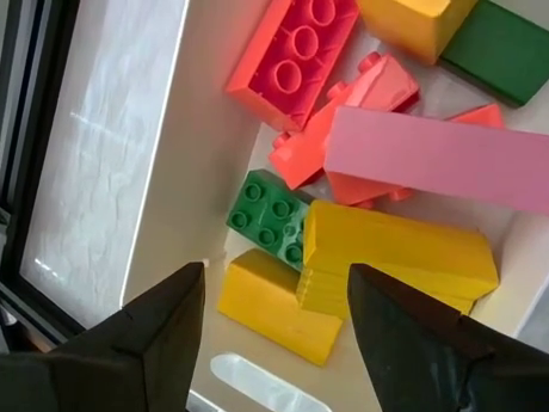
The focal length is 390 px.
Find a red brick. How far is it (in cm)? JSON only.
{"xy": [291, 60], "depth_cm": 16.0}
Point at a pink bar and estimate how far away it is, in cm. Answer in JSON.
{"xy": [450, 160], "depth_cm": 13.1}
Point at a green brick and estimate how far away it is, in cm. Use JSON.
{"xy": [264, 215], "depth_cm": 19.5}
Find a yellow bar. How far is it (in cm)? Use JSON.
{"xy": [402, 258], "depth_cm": 15.0}
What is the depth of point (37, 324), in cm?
30.1
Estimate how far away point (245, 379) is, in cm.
16.9
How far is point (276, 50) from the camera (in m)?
0.156
